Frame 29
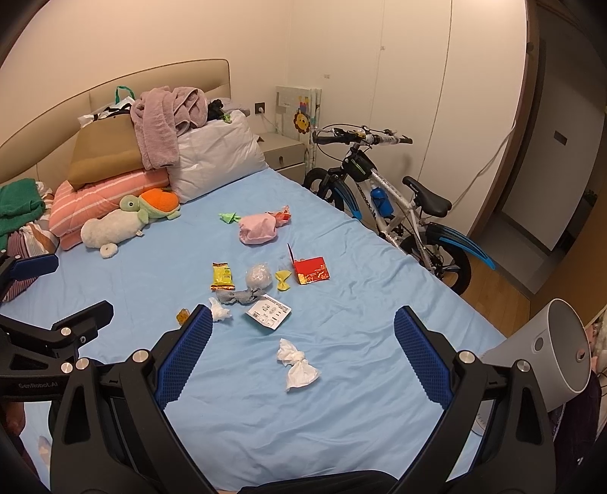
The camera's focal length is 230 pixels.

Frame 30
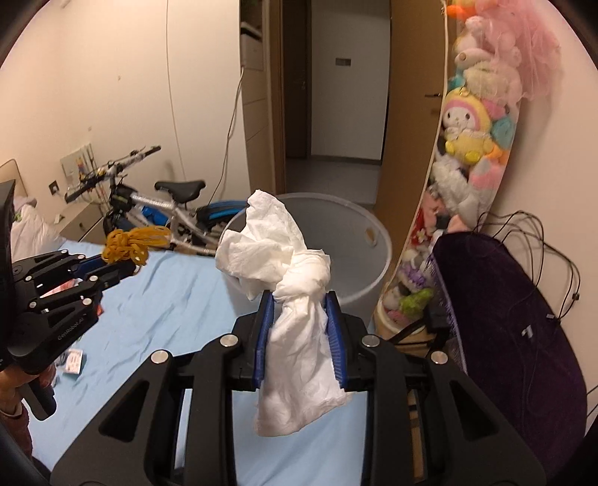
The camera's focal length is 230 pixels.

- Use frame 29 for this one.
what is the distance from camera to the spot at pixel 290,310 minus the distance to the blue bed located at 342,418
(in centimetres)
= 18.1
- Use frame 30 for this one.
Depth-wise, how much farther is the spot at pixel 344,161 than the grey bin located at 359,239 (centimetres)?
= 243.1
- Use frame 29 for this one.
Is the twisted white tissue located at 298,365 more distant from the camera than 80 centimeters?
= No
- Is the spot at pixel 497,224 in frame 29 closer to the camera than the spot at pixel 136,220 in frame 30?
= No
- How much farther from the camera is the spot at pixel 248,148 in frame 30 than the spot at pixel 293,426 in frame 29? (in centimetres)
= 74.2
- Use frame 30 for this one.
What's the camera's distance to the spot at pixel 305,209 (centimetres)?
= 38.5
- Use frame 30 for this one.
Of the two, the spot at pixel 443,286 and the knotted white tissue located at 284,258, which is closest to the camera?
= knotted white tissue located at 284,258
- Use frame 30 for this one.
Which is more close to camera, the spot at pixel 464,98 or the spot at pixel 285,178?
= spot at pixel 464,98
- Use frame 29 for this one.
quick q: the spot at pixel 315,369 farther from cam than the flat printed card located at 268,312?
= No
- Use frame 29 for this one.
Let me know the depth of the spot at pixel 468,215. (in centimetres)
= 101.6
